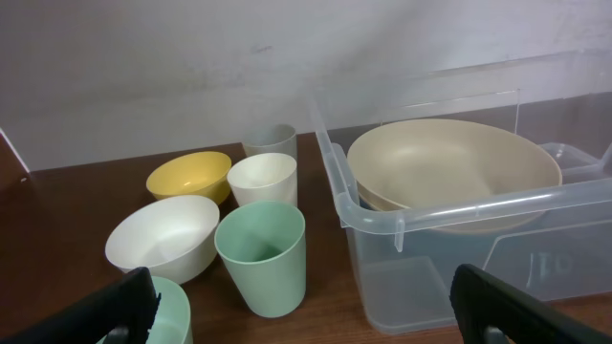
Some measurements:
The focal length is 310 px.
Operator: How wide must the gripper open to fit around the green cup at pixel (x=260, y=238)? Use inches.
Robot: 2.5 in
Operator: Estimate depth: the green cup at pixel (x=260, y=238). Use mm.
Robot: 296 mm
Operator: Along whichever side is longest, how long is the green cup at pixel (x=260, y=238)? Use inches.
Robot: 3.8 in
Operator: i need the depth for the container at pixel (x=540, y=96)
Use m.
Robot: 0.419 m
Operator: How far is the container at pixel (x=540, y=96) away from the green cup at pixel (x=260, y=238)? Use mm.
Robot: 417 mm
